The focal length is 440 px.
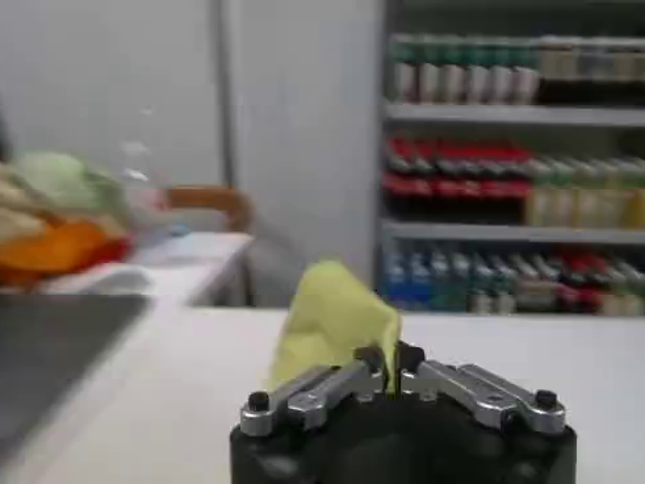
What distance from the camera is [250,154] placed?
193.2 cm

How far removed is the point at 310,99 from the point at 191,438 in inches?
63.11

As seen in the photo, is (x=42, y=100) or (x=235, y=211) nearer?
(x=235, y=211)

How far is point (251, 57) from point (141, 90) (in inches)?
19.71

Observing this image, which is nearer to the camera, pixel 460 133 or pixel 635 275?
pixel 635 275

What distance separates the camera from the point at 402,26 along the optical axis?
1500 mm

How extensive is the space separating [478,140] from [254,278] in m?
1.189

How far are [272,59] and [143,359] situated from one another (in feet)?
5.019

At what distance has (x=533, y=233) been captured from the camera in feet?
4.256

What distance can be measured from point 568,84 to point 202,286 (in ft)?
3.847

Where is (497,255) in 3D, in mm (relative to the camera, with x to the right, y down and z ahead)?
(627, 49, 1501)

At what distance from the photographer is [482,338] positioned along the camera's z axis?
58.1cm

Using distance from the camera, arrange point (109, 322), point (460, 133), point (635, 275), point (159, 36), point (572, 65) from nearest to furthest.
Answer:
1. point (109, 322)
2. point (572, 65)
3. point (635, 275)
4. point (460, 133)
5. point (159, 36)

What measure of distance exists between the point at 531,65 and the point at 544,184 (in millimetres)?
357

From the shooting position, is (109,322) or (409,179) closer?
(109,322)

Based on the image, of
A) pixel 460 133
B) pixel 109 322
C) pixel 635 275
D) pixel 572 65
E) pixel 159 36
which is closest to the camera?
pixel 109 322

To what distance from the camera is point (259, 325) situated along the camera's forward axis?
0.636 m

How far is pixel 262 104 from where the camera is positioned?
1863mm

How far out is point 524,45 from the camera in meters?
1.213

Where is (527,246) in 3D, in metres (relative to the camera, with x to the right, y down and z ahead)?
(0.761, 0.017, 1.542)

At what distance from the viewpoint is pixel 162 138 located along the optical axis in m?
1.963

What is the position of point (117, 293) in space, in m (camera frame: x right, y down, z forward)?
(-0.332, 0.085, 0.739)

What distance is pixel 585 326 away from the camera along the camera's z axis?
60.3cm
